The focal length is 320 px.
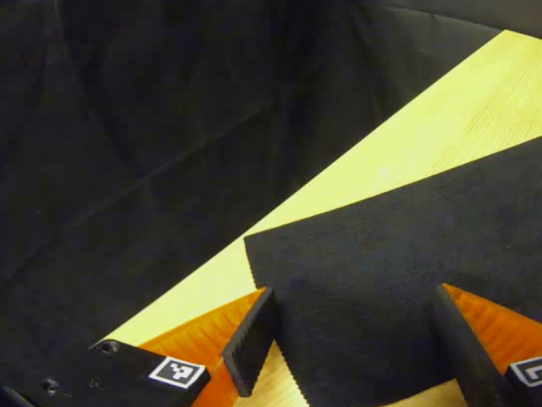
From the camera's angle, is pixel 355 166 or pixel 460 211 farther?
pixel 355 166

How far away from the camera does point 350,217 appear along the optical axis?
0.17 metres

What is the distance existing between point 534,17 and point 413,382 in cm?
64.5

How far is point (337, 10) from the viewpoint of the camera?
54.6cm

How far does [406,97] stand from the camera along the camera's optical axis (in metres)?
0.66

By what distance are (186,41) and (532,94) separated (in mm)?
445

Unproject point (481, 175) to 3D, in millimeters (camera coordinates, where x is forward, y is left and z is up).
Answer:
(166, -132, 17)

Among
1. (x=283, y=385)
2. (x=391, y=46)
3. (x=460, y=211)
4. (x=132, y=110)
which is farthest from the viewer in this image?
(x=391, y=46)

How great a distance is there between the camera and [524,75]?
0.24 meters

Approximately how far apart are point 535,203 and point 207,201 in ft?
1.56

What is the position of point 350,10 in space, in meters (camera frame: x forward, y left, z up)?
(0.561, -0.152, 0.486)

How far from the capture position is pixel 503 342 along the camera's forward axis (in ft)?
0.23

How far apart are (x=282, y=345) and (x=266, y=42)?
511mm

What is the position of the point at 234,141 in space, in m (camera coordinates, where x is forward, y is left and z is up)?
(0.522, 0.065, 0.115)

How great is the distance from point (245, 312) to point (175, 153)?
0.39 metres

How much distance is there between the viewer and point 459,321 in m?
0.09

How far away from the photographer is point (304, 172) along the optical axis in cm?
65.3

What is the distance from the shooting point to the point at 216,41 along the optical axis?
0.41m

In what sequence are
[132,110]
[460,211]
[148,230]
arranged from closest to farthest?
[460,211] → [132,110] → [148,230]

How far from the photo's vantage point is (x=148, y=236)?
0.48 meters

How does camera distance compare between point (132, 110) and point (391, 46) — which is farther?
point (391, 46)

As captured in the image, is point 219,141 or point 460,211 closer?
point 460,211

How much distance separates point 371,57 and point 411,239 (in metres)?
0.65
